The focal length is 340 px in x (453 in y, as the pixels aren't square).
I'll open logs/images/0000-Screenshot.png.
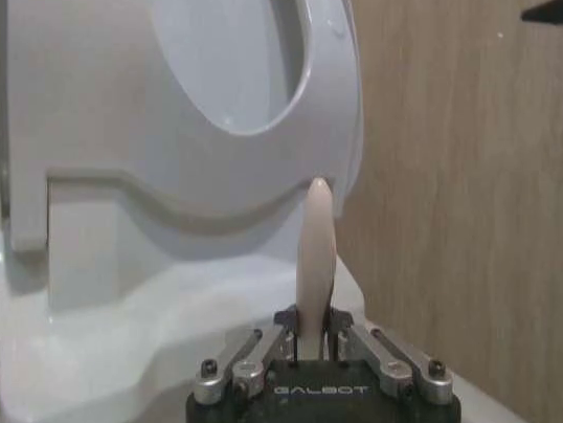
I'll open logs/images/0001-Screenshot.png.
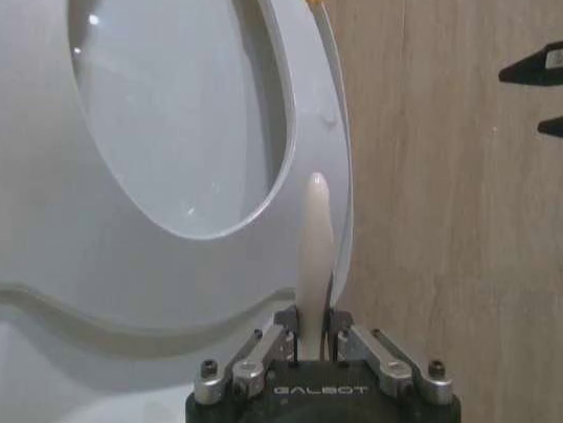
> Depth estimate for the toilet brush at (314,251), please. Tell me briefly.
18.6 cm.
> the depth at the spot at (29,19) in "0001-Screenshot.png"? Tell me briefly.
22.3 cm.
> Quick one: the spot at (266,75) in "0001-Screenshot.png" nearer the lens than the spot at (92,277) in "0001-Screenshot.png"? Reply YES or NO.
NO
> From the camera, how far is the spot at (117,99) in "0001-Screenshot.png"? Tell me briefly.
Roughly 31.9 cm.
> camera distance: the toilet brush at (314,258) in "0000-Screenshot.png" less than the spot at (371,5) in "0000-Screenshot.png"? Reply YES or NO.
YES
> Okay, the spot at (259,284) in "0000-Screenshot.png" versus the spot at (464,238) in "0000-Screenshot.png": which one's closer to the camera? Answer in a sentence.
Pretty sure it's the spot at (259,284) in "0000-Screenshot.png".
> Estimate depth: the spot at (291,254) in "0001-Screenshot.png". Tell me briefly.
33.9 cm, roughly.
